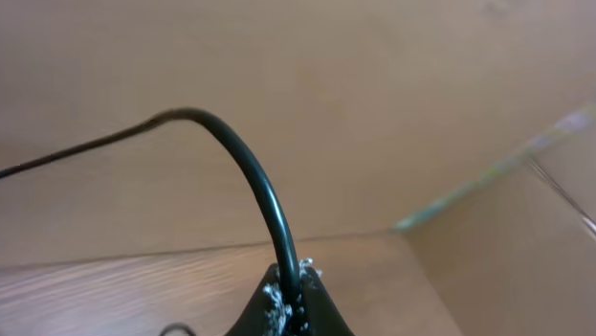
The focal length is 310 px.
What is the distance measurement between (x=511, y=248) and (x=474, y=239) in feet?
0.305

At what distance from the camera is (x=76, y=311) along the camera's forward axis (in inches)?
14.17

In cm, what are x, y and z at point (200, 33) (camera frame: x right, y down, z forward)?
(-7.0, -9.7, 22.3)

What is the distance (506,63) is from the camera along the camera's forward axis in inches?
17.77

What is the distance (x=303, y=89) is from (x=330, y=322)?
27.9cm

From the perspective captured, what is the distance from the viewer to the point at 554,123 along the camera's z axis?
0.832 metres

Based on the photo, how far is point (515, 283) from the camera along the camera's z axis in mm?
854

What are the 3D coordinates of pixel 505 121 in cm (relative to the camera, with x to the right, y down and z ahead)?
(43.9, -9.9, 65.4)

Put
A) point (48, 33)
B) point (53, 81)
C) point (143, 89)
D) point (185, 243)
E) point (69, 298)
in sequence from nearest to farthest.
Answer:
point (48, 33) → point (53, 81) → point (143, 89) → point (69, 298) → point (185, 243)

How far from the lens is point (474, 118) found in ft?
1.858

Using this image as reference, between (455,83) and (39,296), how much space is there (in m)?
0.586

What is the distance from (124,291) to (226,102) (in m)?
0.302

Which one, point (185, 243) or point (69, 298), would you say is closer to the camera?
point (69, 298)

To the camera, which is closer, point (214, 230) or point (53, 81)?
point (53, 81)

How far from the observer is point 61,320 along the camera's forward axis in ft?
1.137

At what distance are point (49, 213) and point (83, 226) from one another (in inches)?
1.78

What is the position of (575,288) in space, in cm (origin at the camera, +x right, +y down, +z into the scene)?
(69.7, 30.3, 77.5)

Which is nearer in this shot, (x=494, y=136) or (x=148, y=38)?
(x=148, y=38)

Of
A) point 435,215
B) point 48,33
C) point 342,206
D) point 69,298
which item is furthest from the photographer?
point 435,215

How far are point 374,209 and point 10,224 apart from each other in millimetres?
674

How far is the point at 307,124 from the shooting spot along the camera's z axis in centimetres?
36.8

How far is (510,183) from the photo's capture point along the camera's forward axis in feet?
2.924

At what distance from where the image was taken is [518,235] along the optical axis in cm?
86.4
